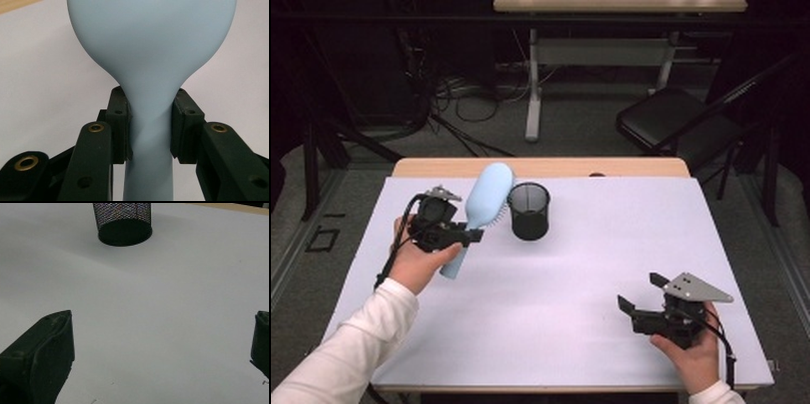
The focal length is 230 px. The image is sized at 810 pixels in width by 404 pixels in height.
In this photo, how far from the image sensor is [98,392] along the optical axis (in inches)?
6.82

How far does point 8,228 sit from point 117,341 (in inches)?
13.01

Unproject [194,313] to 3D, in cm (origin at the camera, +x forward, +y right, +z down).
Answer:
(22.4, 5.8, 1.0)

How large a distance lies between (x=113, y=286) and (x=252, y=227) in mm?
237

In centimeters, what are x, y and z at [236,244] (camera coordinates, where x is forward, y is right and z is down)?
(31.3, 13.9, -8.1)

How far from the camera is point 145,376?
179 mm

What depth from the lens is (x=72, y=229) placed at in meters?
0.389

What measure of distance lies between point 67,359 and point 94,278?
20.4 cm

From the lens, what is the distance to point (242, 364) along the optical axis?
0.179 m

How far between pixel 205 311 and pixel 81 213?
1.056 ft

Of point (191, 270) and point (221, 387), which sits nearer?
point (221, 387)

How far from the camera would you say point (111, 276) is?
281 mm

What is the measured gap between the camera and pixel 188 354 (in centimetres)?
19.1

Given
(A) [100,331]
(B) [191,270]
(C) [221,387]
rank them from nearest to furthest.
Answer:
(C) [221,387] → (A) [100,331] → (B) [191,270]

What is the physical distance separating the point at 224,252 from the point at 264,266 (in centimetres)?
5.2

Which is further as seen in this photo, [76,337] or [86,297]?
[86,297]

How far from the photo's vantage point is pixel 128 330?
21.5 cm

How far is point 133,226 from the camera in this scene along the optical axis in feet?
1.039

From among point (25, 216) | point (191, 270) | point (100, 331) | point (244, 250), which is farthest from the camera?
point (25, 216)

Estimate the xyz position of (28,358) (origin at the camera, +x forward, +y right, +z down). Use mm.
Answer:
(61, -28, 14)

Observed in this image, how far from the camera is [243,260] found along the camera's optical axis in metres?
0.284

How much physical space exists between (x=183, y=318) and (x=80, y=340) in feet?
0.319

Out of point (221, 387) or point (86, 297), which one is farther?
point (86, 297)
